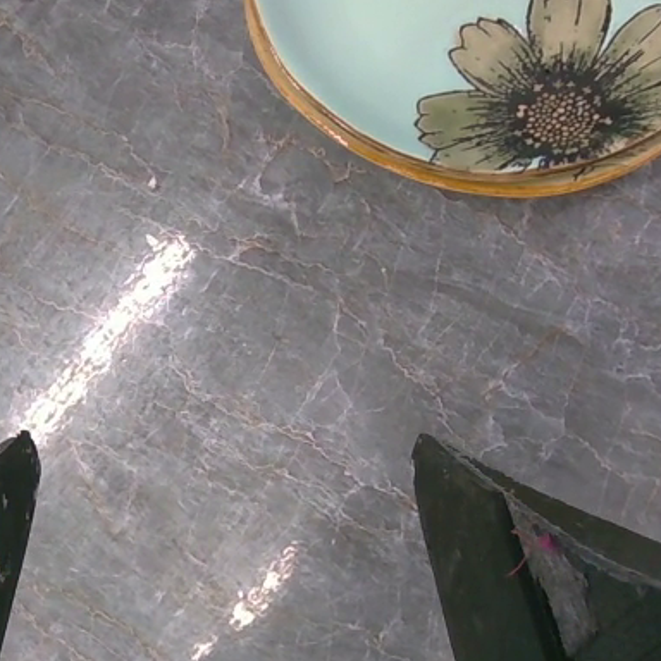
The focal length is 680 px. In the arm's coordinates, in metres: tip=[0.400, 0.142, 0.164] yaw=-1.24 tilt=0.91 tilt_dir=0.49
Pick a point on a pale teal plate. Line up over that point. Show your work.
Pale teal plate: at (470, 59)
Going straight down, the gripper lands at: (294, 418)
Error right in the picture ≈ 0.072 m
Error up in the picture ≈ 0.140 m
Picture right, in the arm's axes = (cos(yaw), sin(yaw)) = (cos(-1.24), sin(-1.24)) = (0.325, -0.946)
Picture up, in the arm's axes = (-sin(yaw), cos(yaw)) = (0.946, 0.325)
Move = error right · picture right + error up · picture up = 0.072 · (0.325, -0.946) + 0.140 · (0.946, 0.325) = (0.156, -0.023) m
Goal = tip + move = (0.400, 0.142) + (0.156, -0.023) = (0.556, 0.119) m
Distance to move = √(0.156² + (-0.023)²) = 0.158 m
Lined up to begin with (within 0.02 m)? 0.158 ≥ 0.02, so no
